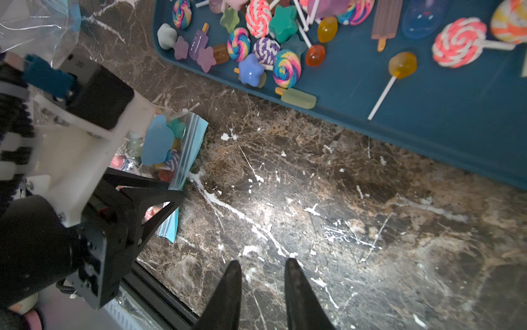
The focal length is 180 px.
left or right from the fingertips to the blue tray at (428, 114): Right
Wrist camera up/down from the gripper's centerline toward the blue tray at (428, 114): Up
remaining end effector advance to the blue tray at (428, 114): 0.061 metres
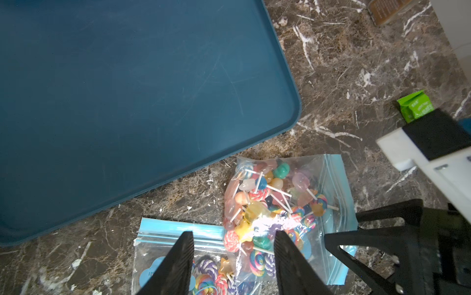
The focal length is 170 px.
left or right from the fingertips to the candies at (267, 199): Right
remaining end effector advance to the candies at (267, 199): 0.086 metres
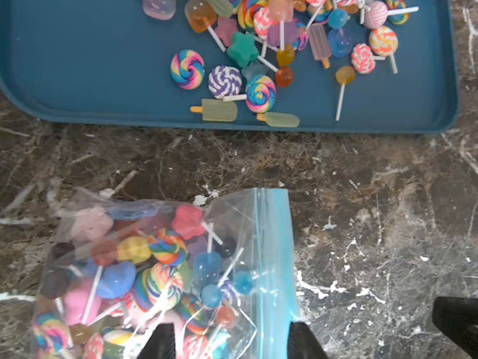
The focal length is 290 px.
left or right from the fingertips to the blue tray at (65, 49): Left
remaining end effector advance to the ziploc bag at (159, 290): 0.068 metres
